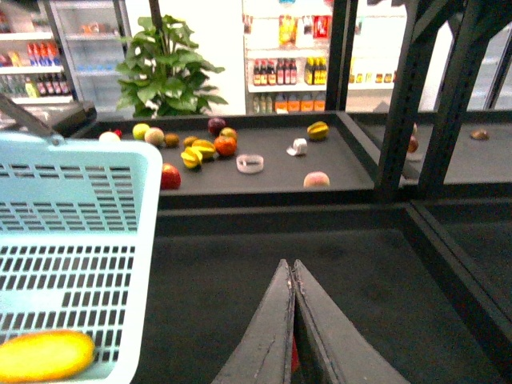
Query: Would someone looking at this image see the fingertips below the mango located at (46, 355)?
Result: no
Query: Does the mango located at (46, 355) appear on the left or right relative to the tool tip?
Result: left
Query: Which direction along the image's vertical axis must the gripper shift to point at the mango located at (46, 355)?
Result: down
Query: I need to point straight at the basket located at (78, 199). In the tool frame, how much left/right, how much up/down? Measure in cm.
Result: 25.8 centimeters to the left, then 15.8 centimeters down
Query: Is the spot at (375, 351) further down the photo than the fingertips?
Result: yes
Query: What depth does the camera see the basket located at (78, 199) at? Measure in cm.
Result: roughly 44.5 centimeters
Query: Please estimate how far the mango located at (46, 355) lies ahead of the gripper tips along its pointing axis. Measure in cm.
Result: roughly 14.6 centimeters
